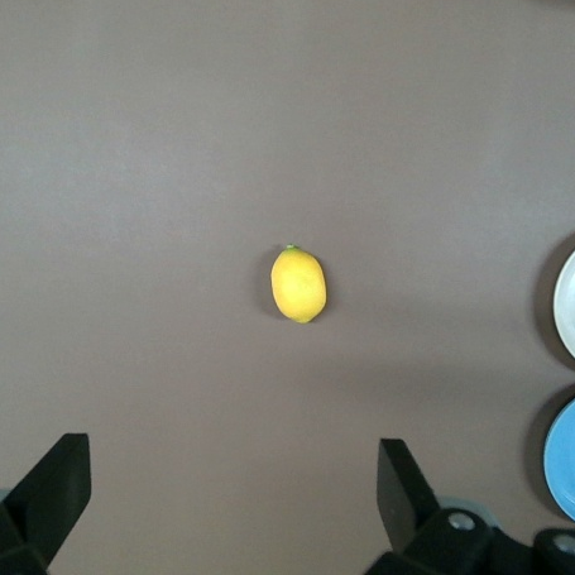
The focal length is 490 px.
### Which way is the lemon from the fingertips, left or right, and how far?
a) 49 millimeters right
b) 49 millimeters left
a

### tcp to the lemon along the approach axis, how far
a) 397 millimeters
b) 229 millimeters
c) 132 millimeters
d) 76 millimeters
a

### As viewed from the wrist camera, by how much is the lemon above or below the gripper's line in mm?
19 millimeters up

